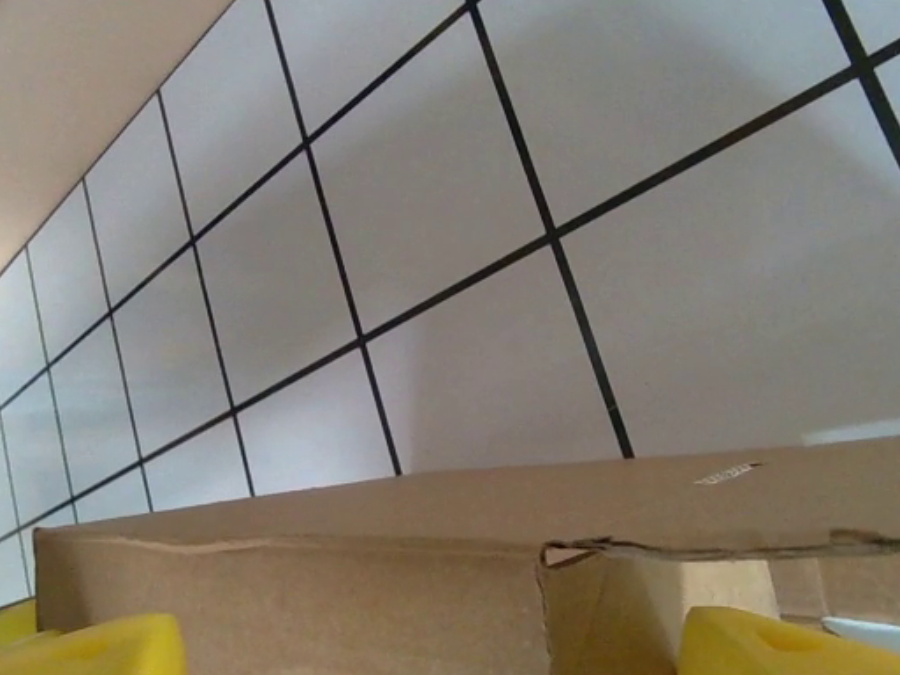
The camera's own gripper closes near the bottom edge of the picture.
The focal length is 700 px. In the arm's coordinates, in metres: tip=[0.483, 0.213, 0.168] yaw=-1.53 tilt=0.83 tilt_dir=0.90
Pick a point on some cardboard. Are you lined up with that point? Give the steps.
Cardboard: at (436, 638)
Spot straight below the gripper: (429, 648)
Offset right in the image ~ 0.004 m
Offset up in the image ~ 0.003 m
Image right, in the arm's axes = (cos(yaw), sin(yaw)) = (cos(-1.53), sin(-1.53)) = (0.041, -0.999)
Image up, in the arm's axes = (-sin(yaw), cos(yaw)) = (0.999, 0.041)
Move = offset right * image right + offset up * image up = 0.004 * (0.041, -0.999) + 0.003 * (0.999, 0.041) = (0.003, -0.004) m
New position = tip + move = (0.483, 0.213) + (0.003, -0.004) = (0.486, 0.209) m
Distance to move = sqrt(0.003**2 + (-0.004)**2) = 0.005 m
Lined up (within 0.02 m)? 0.005 < 0.02, so yes
